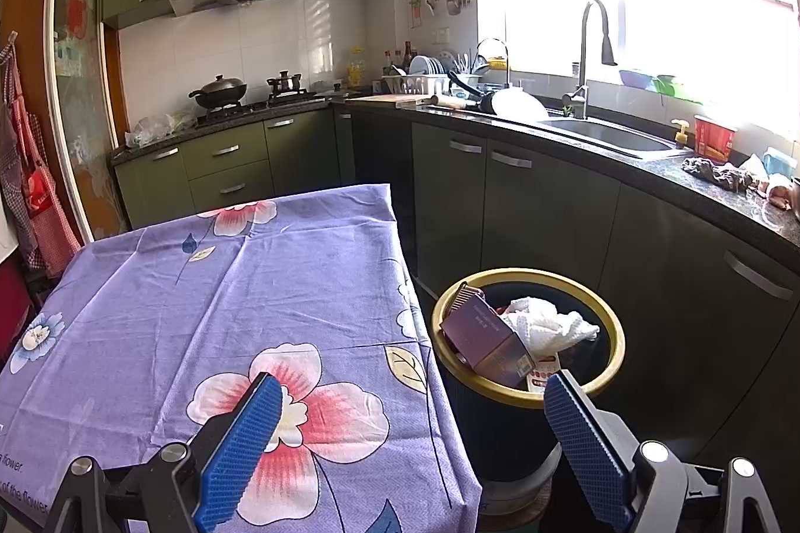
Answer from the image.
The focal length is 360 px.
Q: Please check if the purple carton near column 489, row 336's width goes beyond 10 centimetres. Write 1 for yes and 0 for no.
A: 0
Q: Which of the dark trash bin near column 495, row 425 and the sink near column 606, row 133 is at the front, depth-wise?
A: The dark trash bin is the nearer one.
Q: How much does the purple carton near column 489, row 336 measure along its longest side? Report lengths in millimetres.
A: Approximately 108 millimetres.
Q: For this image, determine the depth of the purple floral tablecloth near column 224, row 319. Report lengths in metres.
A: Its depth is about 0.356 metres.
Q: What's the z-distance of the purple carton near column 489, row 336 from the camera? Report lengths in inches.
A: 13.6 inches from the camera.
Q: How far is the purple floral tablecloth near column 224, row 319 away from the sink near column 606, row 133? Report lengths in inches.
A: Around 43.0 inches, point to point.
